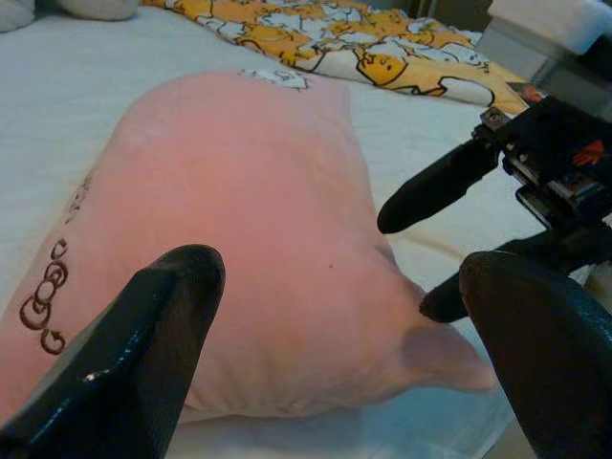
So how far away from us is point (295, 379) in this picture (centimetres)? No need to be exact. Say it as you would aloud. eighteen centimetres
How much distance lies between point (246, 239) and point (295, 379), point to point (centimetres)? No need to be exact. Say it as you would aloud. seven centimetres
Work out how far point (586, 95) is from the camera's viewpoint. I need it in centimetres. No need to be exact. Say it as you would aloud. twelve centimetres
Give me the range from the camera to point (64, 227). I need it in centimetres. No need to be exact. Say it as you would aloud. twenty-two centimetres
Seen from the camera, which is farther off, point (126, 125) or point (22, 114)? point (22, 114)
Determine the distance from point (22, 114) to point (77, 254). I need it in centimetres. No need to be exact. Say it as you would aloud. forty-five centimetres
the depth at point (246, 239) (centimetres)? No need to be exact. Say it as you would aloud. twenty centimetres
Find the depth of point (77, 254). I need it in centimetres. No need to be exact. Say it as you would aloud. twenty centimetres
